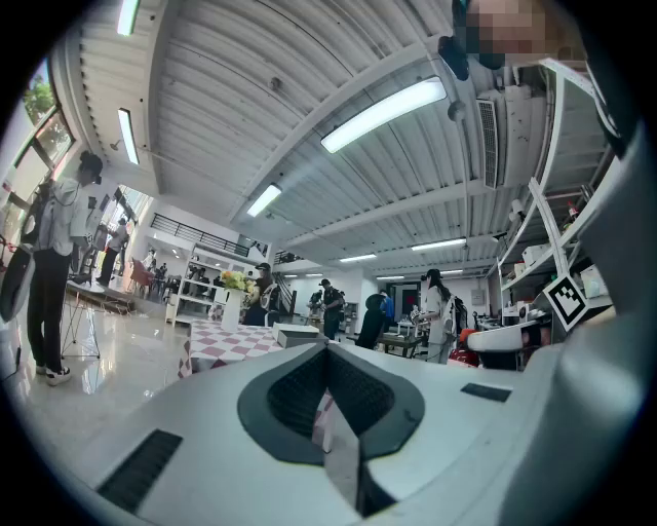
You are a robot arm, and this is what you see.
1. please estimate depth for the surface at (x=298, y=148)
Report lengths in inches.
The depth is 71 inches.
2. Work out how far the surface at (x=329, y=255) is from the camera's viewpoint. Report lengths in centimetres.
I'd estimate 522 centimetres.
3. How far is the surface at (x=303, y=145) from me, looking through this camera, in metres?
1.75 metres, roughly.
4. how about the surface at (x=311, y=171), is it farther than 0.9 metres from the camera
Yes
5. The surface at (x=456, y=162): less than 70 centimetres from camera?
No
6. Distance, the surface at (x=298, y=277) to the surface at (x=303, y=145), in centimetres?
It comes to 448 centimetres.
